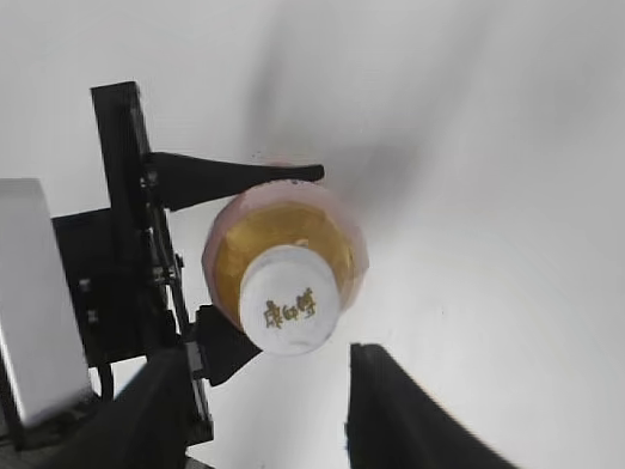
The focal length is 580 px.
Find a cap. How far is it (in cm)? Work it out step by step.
Pixel: (289, 304)
Endpoints: (289, 245), (289, 354)
Size in the image = 354 - 245 = 109 px
Actual size ≈ 3.3 cm
Distance = focal length * actual size / size in the image = 580 * 3.3 / 109 = 17.6 cm
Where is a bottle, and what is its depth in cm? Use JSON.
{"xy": [285, 260], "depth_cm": 17.7}
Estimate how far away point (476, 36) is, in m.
0.356
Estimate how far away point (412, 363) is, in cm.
38.6
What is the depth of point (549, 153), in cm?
34.8
